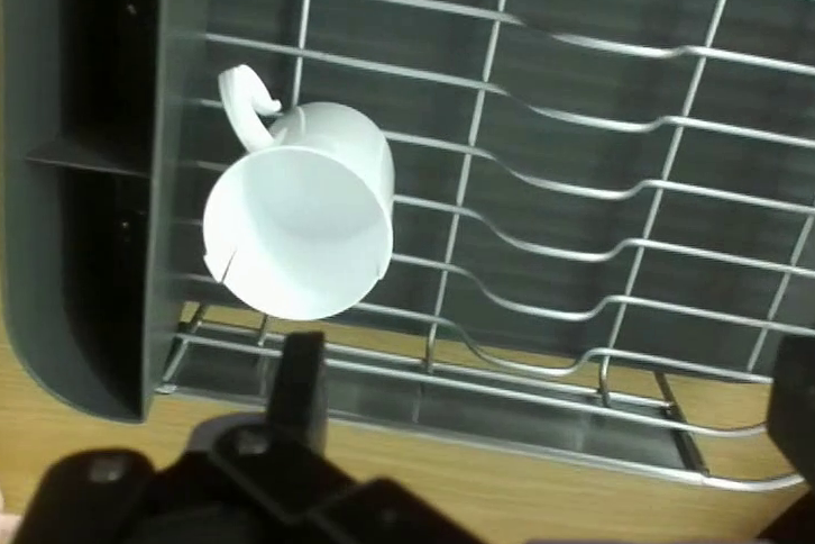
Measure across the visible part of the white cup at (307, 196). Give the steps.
Real span ≈ 6.6 cm
Edge pixels: (214, 186), (392, 206)
Apparent span = √((392 - 214)² + (206 - 186)²) = 179 px
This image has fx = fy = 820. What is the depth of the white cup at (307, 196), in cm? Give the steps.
Depth = focal length · real span / apparent span = 820 · 6.6 / 179 = 30.2 cm
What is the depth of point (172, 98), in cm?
29.7
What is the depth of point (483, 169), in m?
0.405
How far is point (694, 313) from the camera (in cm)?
42.2
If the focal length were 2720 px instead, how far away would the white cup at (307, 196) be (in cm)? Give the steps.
Depth = focal length · real span / apparent span = 2720 · 6.6 / 179 = 100.3 cm
